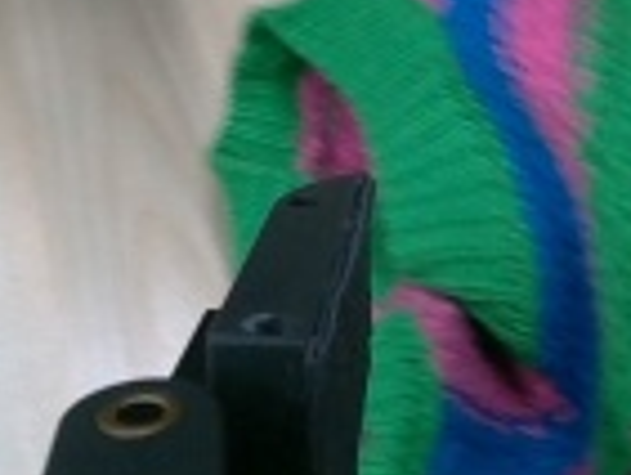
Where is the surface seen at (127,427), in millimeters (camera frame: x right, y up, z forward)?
(-13, -13, 70)

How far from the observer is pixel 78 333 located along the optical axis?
0.214 m

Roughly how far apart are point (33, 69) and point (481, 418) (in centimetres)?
15.6

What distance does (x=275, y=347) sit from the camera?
0.239 feet

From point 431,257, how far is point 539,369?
2.4cm

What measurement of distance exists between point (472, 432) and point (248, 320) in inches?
3.01

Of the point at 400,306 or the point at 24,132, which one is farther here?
the point at 24,132

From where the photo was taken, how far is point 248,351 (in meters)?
0.073

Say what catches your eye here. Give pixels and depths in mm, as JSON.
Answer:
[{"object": "striped hat", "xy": [615, 226], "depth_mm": 146}]

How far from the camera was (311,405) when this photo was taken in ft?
0.241

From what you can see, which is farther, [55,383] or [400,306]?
[55,383]

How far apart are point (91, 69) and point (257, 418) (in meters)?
0.184

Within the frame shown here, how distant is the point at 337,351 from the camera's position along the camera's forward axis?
7.9 cm

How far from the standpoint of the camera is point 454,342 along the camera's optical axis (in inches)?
5.86

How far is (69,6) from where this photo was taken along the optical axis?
254 mm

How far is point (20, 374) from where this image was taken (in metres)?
0.214

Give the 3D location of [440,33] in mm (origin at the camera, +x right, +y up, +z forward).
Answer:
(22, 36, 169)
